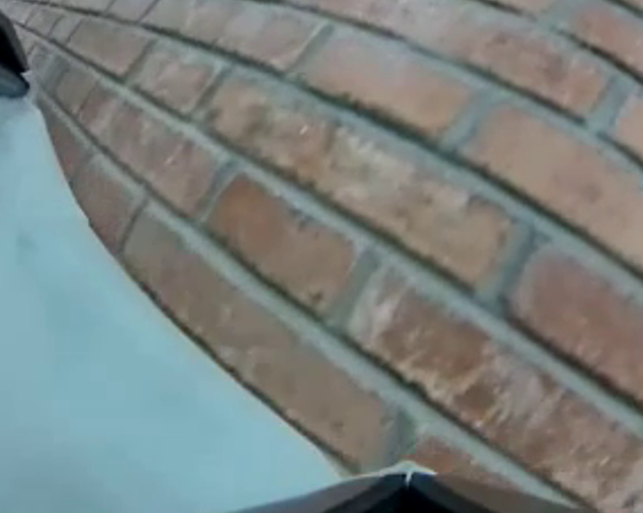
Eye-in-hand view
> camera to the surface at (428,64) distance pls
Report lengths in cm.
19.2 cm
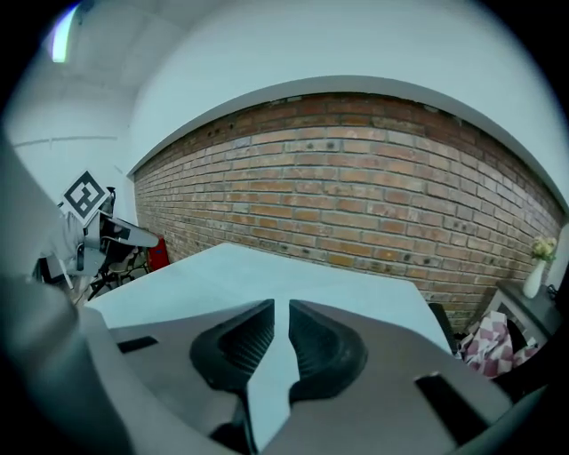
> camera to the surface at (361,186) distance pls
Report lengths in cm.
46.4 cm
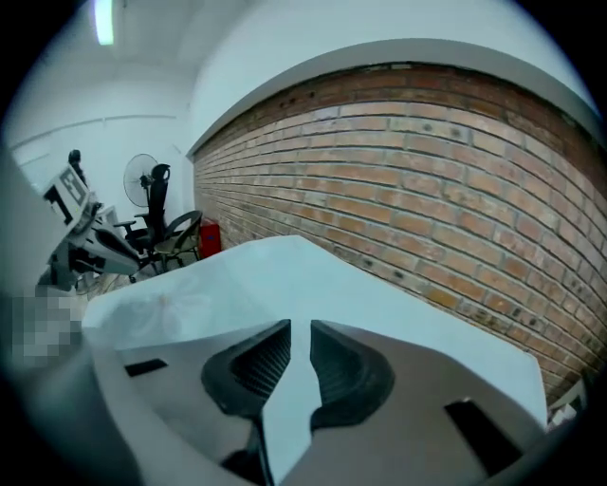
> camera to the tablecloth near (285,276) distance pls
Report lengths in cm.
32.6 cm
